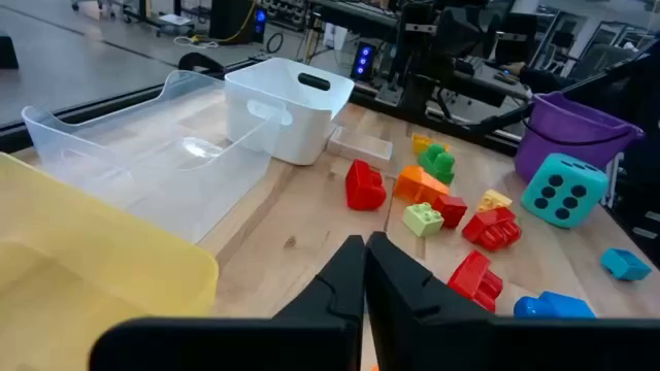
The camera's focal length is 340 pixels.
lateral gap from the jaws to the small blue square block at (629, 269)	right 33.1 centimeters
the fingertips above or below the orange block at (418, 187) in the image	below
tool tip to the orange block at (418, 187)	31.7 centimeters
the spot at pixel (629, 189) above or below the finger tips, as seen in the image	above
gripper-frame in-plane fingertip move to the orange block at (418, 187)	right 9.4 centimeters, down 8.3 centimeters
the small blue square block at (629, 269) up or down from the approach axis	down
